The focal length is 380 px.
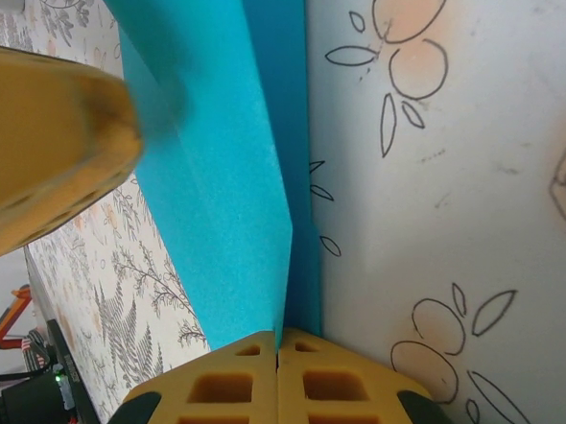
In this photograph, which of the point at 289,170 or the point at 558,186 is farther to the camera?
the point at 289,170

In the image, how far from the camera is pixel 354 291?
0.251 feet

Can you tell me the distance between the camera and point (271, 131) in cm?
7.6

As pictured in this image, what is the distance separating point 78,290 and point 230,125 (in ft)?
0.94

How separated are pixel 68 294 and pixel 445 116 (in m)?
0.39

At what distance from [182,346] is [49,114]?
0.12 m

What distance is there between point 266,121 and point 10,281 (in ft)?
2.43

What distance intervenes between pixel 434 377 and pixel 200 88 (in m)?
0.08

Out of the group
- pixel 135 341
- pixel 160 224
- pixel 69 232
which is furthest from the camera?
pixel 69 232

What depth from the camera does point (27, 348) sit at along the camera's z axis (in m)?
0.55

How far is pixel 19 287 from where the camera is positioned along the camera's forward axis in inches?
25.66

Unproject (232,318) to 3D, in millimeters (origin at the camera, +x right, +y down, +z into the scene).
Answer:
(-15, 32, 115)

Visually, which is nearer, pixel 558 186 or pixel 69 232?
pixel 558 186

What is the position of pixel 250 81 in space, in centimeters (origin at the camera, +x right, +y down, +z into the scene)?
(-0.6, -2.6, 7.5)

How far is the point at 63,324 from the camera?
0.43m

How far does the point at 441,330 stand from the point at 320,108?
0.04 meters

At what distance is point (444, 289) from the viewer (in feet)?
0.20

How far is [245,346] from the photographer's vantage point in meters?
0.08

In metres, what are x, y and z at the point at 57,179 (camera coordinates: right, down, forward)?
(-0.038, -0.005, 0.063)

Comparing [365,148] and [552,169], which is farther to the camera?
[365,148]

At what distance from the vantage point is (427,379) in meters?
0.07

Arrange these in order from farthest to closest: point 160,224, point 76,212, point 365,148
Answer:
point 160,224 → point 76,212 → point 365,148

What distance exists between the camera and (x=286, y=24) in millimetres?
71
